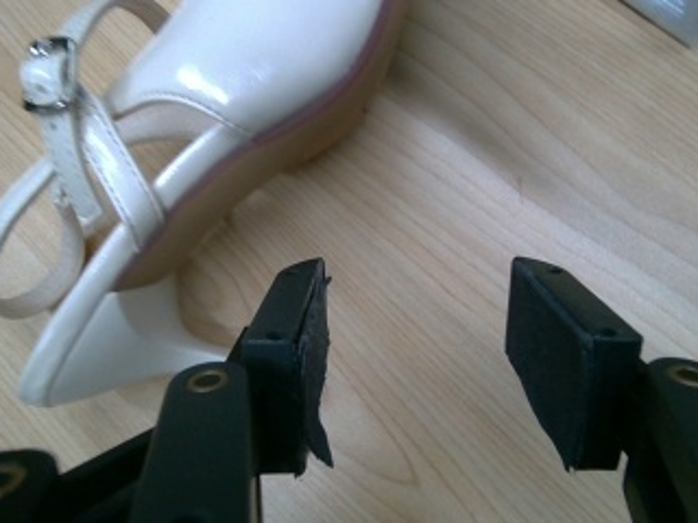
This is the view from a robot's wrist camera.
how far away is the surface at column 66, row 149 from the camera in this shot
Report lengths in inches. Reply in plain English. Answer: The camera sees the surface at column 66, row 149 at a depth of 4.6 in.
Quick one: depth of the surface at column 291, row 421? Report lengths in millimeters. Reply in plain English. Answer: Relative to the camera, the surface at column 291, row 421 sits at a depth of 75 mm.
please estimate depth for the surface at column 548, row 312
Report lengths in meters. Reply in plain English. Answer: The distance between the lens and the surface at column 548, row 312 is 0.081 m.
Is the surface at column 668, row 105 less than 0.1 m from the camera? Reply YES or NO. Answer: NO
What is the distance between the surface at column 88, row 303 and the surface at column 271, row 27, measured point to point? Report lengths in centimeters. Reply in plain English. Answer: Straight-line distance, the surface at column 88, row 303 to the surface at column 271, row 27: 8.4 cm.
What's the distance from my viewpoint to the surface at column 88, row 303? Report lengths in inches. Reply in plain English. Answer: Measured from the camera, the surface at column 88, row 303 is 4.9 in away.
